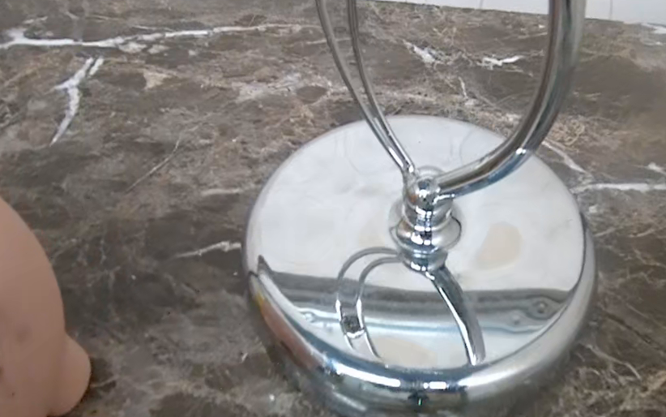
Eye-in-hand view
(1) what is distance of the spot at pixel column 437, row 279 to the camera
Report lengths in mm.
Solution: 199 millimetres
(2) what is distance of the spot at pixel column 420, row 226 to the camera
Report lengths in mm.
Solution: 209 millimetres
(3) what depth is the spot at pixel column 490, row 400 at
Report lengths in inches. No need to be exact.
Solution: 7 inches
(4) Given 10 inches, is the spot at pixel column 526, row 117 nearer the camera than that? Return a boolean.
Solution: true
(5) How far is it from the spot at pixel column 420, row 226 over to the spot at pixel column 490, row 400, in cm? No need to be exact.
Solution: 7 centimetres
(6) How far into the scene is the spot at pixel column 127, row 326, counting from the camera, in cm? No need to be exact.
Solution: 22 centimetres
